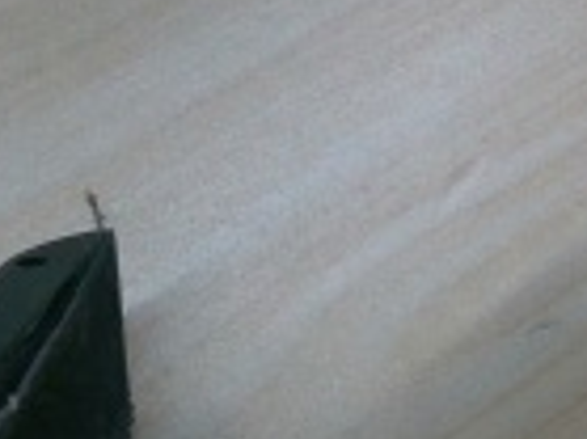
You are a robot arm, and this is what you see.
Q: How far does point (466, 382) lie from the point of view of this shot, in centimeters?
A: ~11.2 cm.
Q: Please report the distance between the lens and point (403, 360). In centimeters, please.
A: ~11.2 cm.
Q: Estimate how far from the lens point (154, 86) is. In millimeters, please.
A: ~124 mm.
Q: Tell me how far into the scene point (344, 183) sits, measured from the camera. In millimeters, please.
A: ~121 mm.
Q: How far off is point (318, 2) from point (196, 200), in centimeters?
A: ~3.5 cm.
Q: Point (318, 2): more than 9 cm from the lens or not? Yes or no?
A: Yes.
